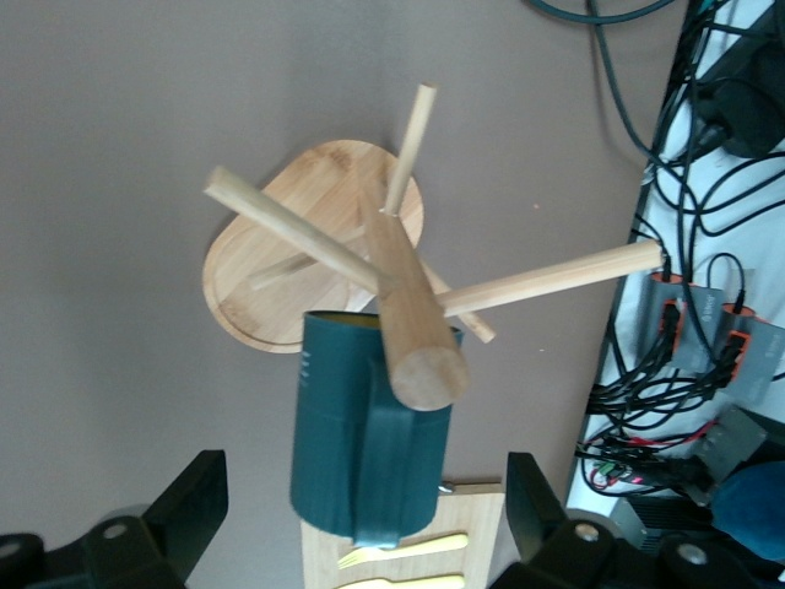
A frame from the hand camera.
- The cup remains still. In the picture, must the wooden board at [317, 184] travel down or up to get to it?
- down
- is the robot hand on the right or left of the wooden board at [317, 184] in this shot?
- right
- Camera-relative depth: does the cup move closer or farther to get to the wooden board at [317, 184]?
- farther
